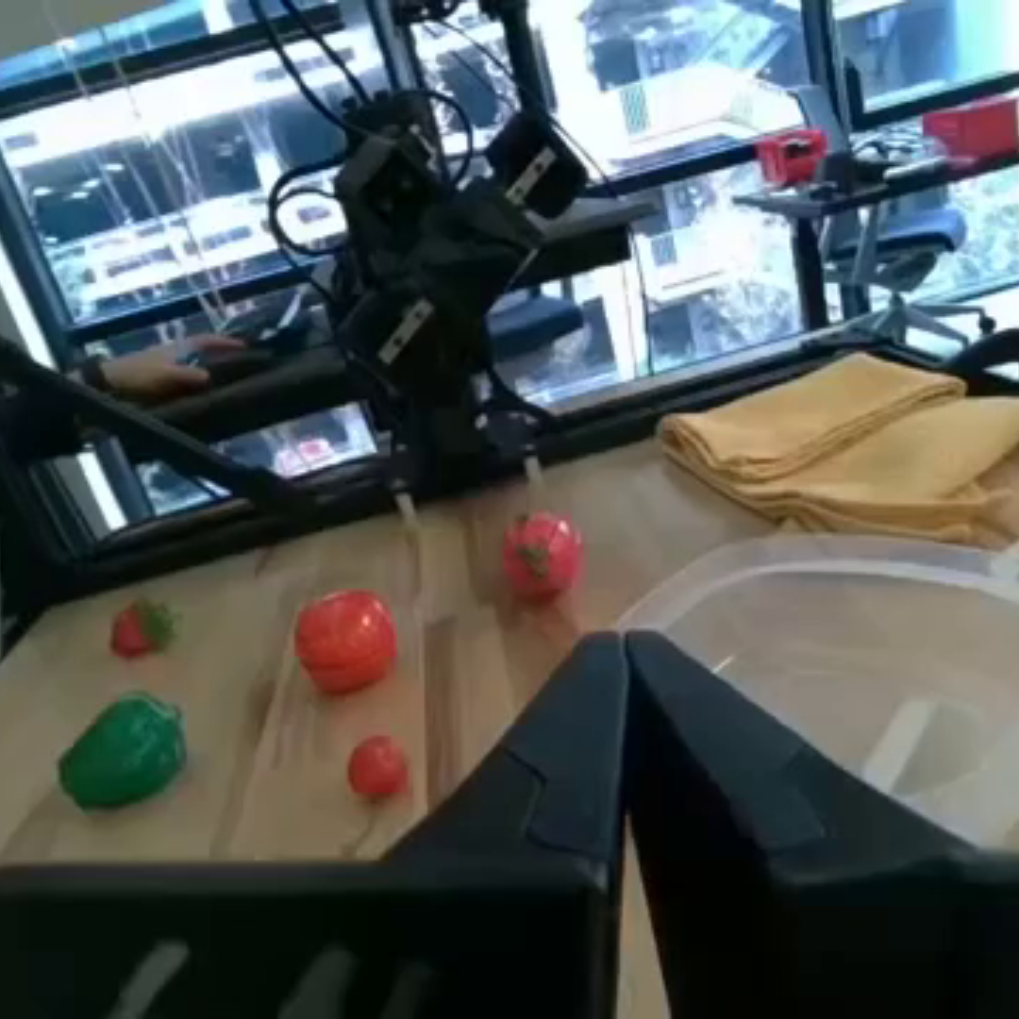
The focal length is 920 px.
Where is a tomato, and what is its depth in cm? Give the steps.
Pixel: (542, 542)
Edges: (543, 513), (543, 598)
Size in pixels = 598 - 513 = 85 px
Real size ~ 4.9 cm
Depth = focal length * real size / size in pixels = 920 * 4.9 / 85 = 53.0 cm
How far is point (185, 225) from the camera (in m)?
3.376
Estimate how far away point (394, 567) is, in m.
0.658
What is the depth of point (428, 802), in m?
0.396
